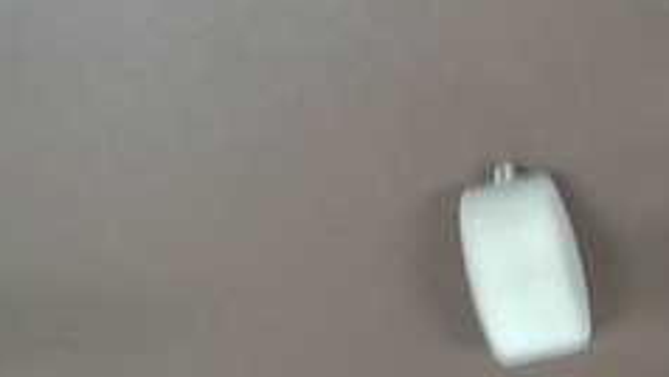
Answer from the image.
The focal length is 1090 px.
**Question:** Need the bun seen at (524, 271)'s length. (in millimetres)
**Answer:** 70 millimetres.

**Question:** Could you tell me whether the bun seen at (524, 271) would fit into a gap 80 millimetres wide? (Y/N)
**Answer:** Y.

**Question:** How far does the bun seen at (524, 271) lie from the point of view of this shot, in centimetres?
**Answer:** 36.0 centimetres.

